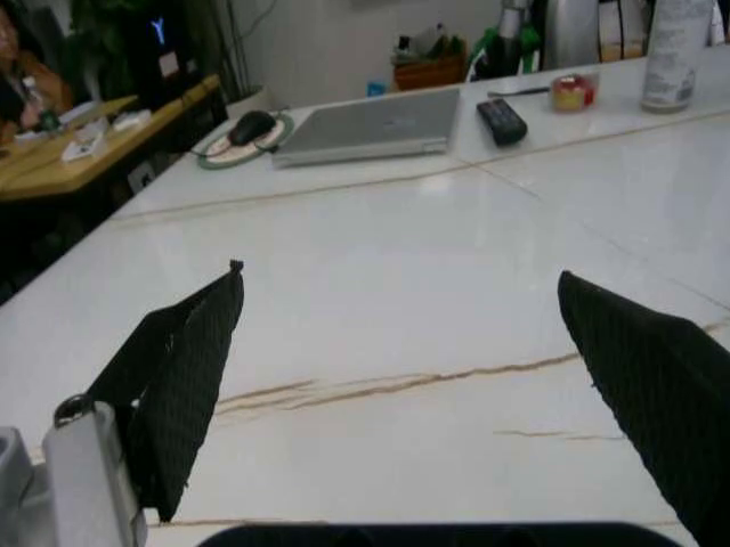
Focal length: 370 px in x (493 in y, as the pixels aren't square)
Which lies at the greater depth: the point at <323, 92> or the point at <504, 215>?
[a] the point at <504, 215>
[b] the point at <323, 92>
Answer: [b] the point at <323, 92>
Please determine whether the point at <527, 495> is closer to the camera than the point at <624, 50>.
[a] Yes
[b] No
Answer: [a] Yes
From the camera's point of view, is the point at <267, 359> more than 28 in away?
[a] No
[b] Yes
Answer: [a] No
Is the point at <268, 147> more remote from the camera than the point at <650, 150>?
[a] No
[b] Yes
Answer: [b] Yes
